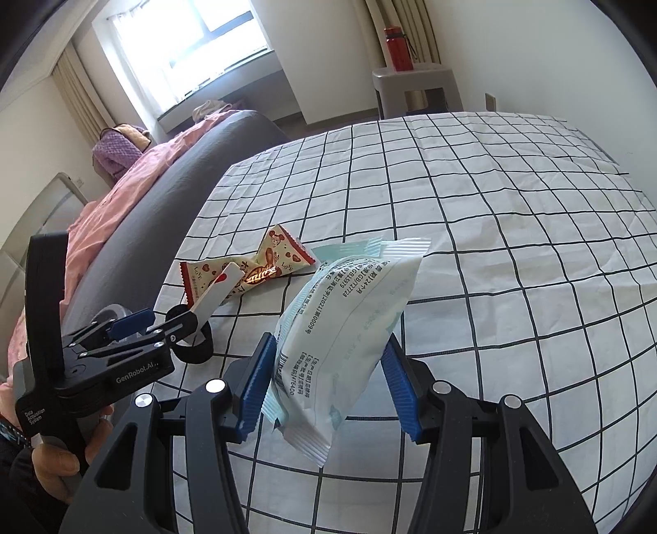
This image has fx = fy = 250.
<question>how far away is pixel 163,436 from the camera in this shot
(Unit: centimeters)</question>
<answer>Around 5.7 cm</answer>
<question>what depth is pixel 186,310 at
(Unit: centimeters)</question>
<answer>Around 19.9 cm</answer>
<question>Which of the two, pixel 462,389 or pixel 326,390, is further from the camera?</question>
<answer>Pixel 462,389</answer>
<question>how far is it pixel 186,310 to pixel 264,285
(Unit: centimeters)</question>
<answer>Around 7.7 cm</answer>
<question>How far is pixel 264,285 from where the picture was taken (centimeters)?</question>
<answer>Around 22.4 cm</answer>
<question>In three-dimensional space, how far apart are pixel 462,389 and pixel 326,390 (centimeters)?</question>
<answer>Around 8.4 cm</answer>
